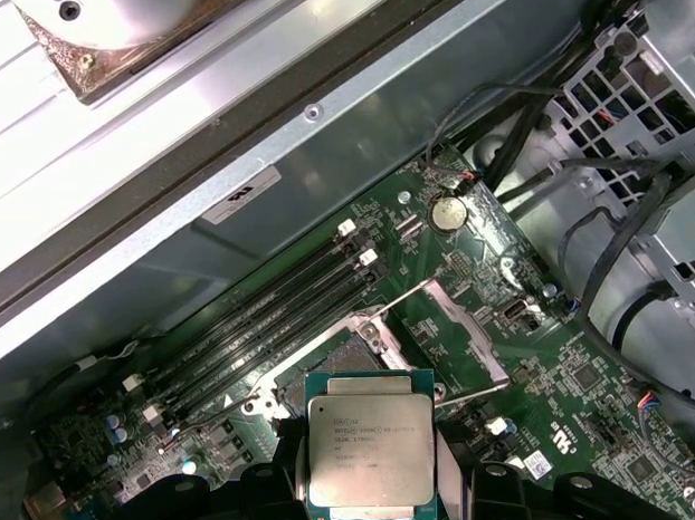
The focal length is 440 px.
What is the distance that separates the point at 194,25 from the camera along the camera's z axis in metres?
0.296

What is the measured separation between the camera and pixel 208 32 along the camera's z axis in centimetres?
30.2

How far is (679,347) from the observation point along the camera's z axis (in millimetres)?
267

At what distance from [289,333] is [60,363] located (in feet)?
0.373

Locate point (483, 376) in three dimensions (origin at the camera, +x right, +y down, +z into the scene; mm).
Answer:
(78, 67, 254)

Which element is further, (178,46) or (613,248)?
(178,46)

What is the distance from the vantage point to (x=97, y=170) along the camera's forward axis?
29.1 centimetres

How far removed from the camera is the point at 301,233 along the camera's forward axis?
0.852 ft

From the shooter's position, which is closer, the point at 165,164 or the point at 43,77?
the point at 165,164

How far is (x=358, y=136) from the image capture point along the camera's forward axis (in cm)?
16.9

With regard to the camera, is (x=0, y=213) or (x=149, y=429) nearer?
(x=149, y=429)

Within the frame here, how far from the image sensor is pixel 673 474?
24.6cm

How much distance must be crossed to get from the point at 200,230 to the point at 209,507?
9.0 centimetres

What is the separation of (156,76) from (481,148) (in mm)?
222

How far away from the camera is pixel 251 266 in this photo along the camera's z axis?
25.5 centimetres

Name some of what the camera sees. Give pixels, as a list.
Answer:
- thin silvery cpu cover [470,330]

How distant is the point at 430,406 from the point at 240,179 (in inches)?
3.77

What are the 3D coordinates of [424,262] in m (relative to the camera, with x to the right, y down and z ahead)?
(0.045, 0.002, 0.262)
